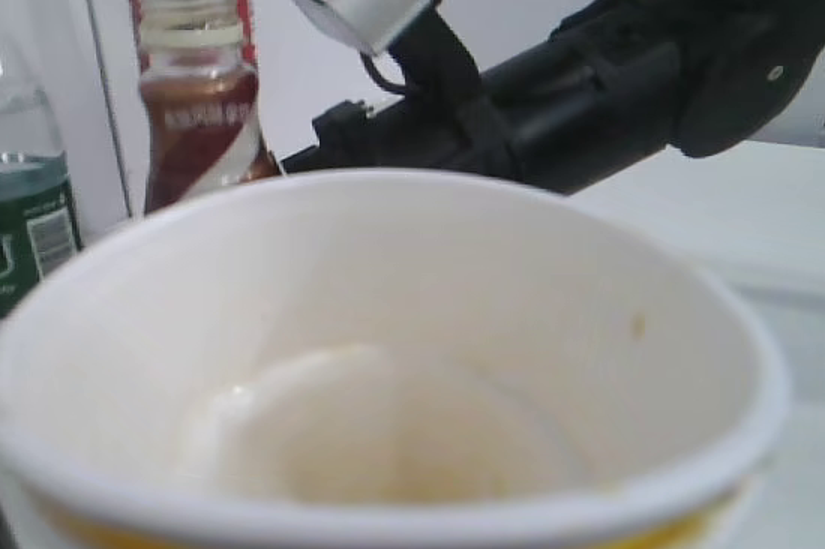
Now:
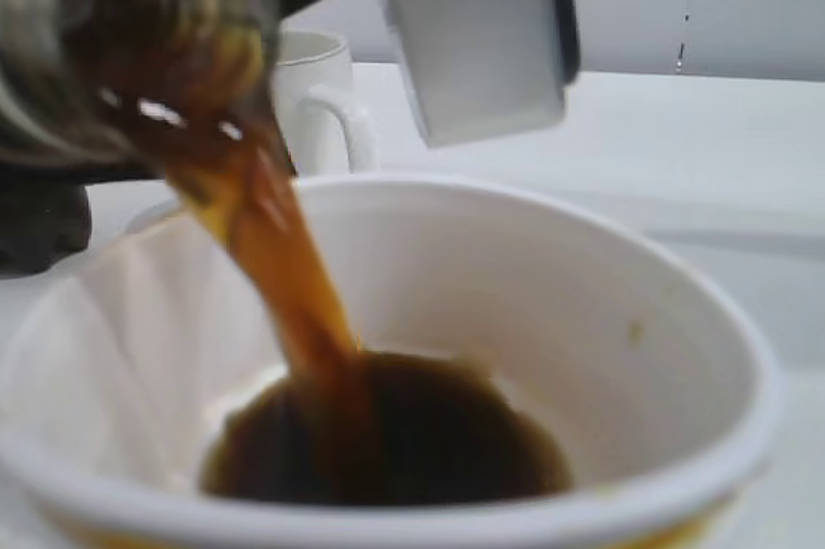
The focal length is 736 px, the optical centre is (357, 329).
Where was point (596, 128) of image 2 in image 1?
[726, 194]
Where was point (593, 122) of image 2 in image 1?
[724, 188]
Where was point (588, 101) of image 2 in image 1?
[722, 169]
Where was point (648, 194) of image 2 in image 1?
[769, 258]
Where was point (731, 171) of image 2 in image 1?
out of view
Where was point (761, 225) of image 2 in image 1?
out of view
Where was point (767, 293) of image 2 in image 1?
out of view
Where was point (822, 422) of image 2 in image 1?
out of view
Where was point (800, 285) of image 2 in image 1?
out of view
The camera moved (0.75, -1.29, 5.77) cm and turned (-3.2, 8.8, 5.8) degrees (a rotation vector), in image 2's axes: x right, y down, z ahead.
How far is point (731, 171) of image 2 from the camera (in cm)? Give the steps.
In image 1: out of view, so can't triangulate
Estimated depth ≈ 39.0 cm
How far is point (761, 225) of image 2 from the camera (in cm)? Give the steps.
In image 1: out of view, so can't triangulate
Estimated depth ≈ 33.5 cm
